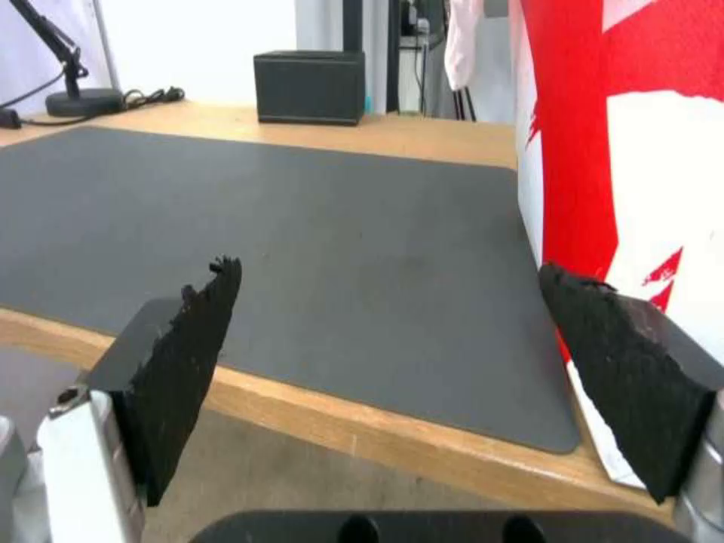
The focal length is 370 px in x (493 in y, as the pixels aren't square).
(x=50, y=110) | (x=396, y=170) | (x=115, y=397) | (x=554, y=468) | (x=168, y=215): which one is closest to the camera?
(x=115, y=397)

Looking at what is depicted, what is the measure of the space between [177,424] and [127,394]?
0.062ft

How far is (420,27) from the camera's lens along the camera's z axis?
1908 millimetres

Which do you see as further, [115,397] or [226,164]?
[226,164]

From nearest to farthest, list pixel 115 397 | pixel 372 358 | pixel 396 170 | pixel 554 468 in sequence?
1. pixel 115 397
2. pixel 554 468
3. pixel 372 358
4. pixel 396 170

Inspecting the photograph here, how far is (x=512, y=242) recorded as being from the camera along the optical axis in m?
0.401

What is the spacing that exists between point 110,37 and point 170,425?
47.17 inches

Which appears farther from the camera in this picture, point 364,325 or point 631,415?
point 364,325

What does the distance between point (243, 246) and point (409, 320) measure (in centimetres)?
19.3

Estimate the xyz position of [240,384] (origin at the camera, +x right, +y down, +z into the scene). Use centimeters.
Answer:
(-8.8, 6.0, 26.9)

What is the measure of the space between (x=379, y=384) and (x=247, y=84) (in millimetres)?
834

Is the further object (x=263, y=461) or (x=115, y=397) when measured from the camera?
(x=263, y=461)

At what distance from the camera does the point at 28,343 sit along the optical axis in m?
0.313

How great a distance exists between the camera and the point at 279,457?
1210mm

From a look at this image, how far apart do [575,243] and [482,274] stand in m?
0.154

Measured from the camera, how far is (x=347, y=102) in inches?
28.27

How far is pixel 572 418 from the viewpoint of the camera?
0.240 m

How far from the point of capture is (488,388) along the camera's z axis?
25.7 cm

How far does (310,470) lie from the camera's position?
1.174m

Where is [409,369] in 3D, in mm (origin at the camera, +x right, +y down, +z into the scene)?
(35, 53, 271)

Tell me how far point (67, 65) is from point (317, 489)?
1.027 m

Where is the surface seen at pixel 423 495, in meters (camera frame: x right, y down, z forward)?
(0.182, 0.495, 1.100)

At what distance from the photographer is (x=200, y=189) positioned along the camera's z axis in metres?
0.499
